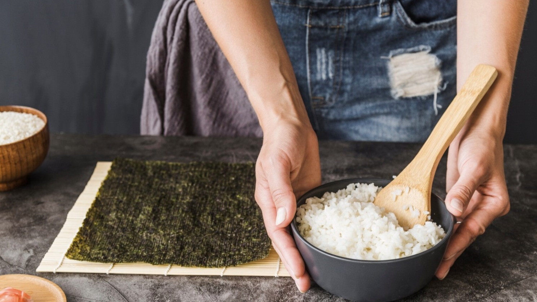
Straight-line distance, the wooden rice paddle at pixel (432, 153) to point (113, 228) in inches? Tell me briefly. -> I'd say 14.3 inches.
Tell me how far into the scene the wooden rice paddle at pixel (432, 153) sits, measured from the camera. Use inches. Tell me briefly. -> Its depth is about 32.3 inches.
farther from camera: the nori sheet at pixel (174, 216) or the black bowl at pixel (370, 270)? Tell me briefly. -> That would be the nori sheet.
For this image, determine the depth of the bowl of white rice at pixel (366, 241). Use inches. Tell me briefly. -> Roughly 29.3 inches.
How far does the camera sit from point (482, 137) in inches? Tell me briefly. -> The camera is 33.4 inches from point (482, 137).
